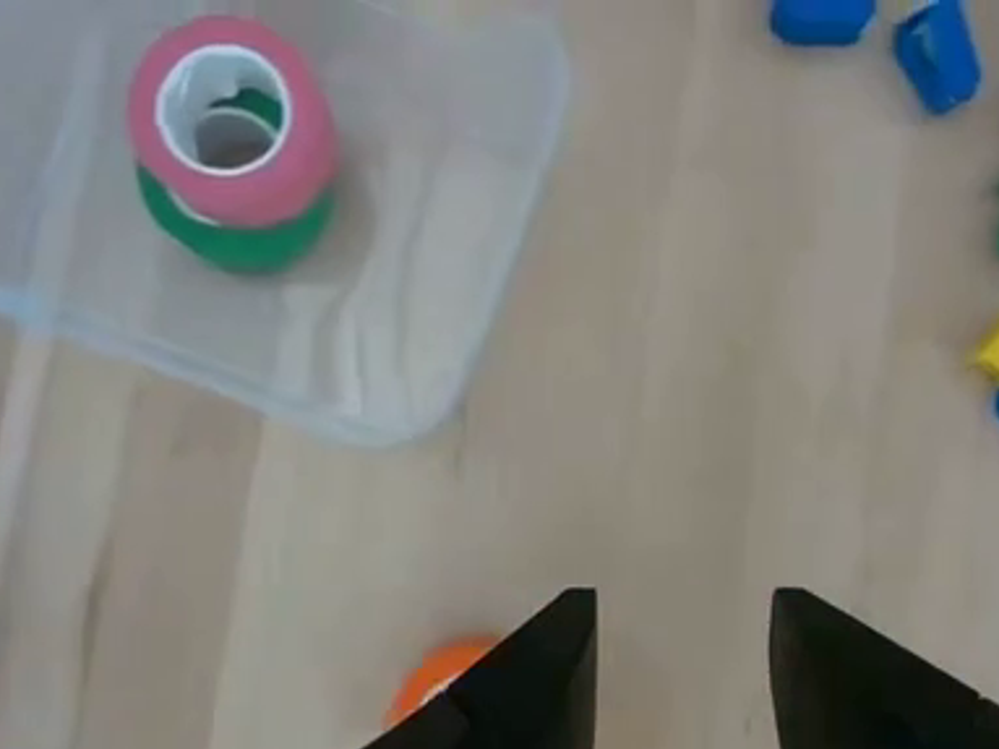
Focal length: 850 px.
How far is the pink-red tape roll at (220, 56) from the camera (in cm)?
27.6
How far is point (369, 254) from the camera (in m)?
0.324
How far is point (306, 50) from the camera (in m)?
0.326
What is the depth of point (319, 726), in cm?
31.4
